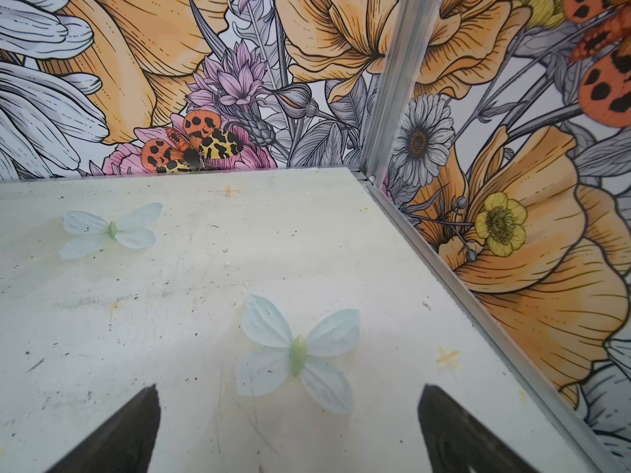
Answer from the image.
If you measured from the camera, would pixel (x=253, y=192) or pixel (x=596, y=176) be closer?
Pretty sure it's pixel (x=596, y=176).

If you measured from the camera, would pixel (x=317, y=221) or pixel (x=292, y=300) be closer?
Pretty sure it's pixel (x=292, y=300).

If you measured from the camera, would pixel (x=20, y=95) or pixel (x=232, y=334) be closer?
Pretty sure it's pixel (x=232, y=334).

What's the camera depth reading for pixel (x=45, y=233) (cm)?
The camera is 25.6cm from pixel (x=45, y=233).

Measure the straight-line distance from pixel (x=596, y=176) to pixel (x=292, y=300). In cm, please.
Approximately 26.7cm.

